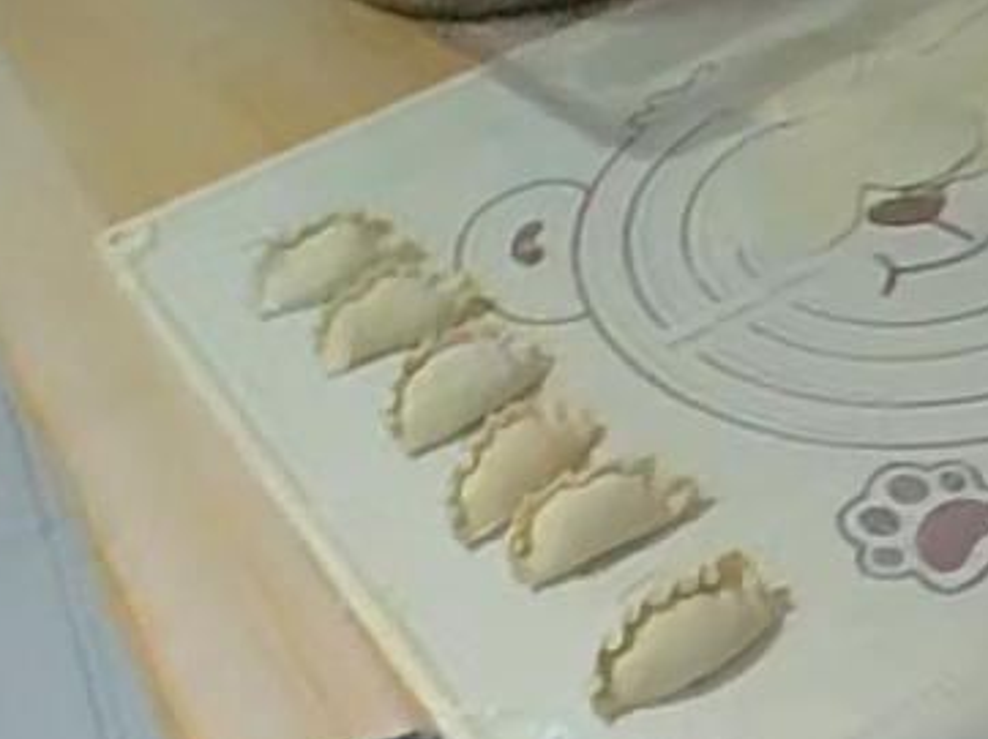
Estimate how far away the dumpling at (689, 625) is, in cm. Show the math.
Opposite edges: (588, 689), (786, 590)
Actual size: about 5.9 cm
Size in the image = sqrt((786 - 588)^2 + (689 - 590)^2) = 221 px
Focal length: about 1530 px
Distance = focal length * actual size / size in the image = 1530 * 5.9 / 221 = 40.8 cm
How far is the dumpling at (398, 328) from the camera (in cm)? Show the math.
Opposite edges: (316, 350), (477, 290)
Actual size: about 5.9 cm
Size in the image = sqrt((477 - 316)^2 + (350 - 290)^2) = 172 px
Distance = focal length * actual size / size in the image = 1530 * 5.9 / 172 = 52.5 cm
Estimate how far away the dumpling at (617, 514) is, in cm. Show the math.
Opposite edges: (510, 565), (696, 481)
Actual size: about 5.9 cm
Size in the image = sqrt((696 - 510)^2 + (565 - 481)^2) = 204 px
Distance = focal length * actual size / size in the image = 1530 * 5.9 / 204 = 44.2 cm
